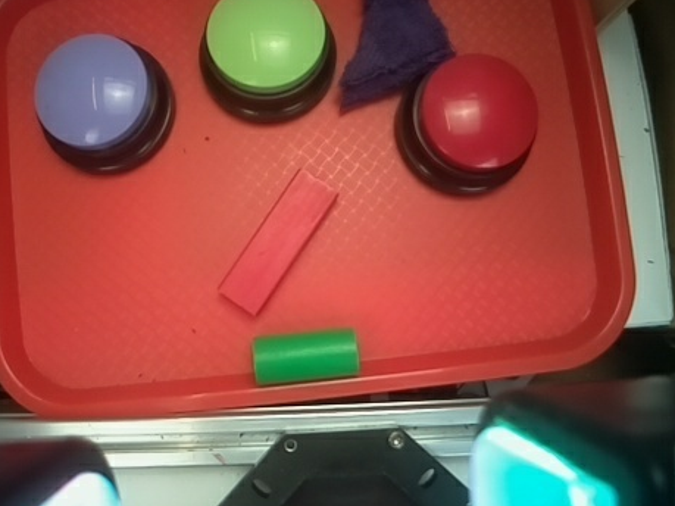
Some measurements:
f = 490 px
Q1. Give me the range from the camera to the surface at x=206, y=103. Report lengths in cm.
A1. Approximately 30.8 cm.

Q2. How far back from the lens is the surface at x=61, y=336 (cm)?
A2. Approximately 27.8 cm.

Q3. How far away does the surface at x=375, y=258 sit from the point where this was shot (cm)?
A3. Approximately 30.5 cm.

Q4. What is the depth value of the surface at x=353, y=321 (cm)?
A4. Approximately 29.8 cm.

